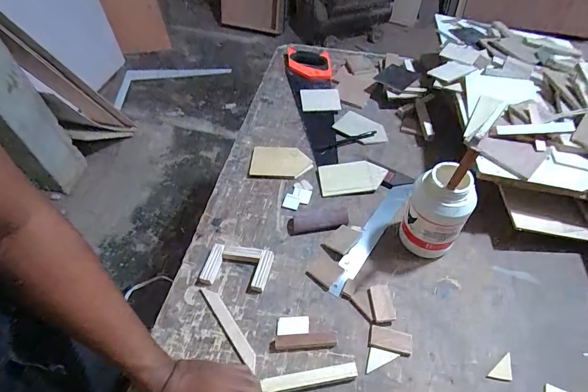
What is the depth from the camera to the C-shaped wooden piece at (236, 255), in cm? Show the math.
Edges: (204, 262), (270, 272)
Physical size across the view: about 10.8 cm
Size in the image = sqrt((270 - 204)^2 + (272 - 262)^2) = 67 px
Focal length: about 350 px
Depth = focal length * physical size / size in the image = 350 * 10.8 / 67 = 56.4 cm
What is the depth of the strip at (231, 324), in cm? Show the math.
Edges: (205, 287), (255, 371)
Physical size across the view: about 14.7 cm
Size in the image = sqrt((255 - 205)^2 + (371 - 287)^2) = 98 px
Depth = focal length * physical size / size in the image = 350 * 14.7 / 98 = 52.5 cm
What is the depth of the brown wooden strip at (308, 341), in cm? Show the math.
Edges: (271, 344), (336, 339)
Physical size across the view: about 9.5 cm
Size in the image = sqrt((336 - 271)^2 + (344 - 339)^2) = 65 px
Depth = focal length * physical size / size in the image = 350 * 9.5 / 65 = 51.2 cm
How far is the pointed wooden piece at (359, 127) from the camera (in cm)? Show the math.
Edges: (338, 119), (387, 141)
Physical size across the view: about 12.5 cm
Size in the image = sqrt((387 - 338)^2 + (141 - 119)^2) = 54 px
Depth = focal length * physical size / size in the image = 350 * 12.5 / 54 = 81.0 cm
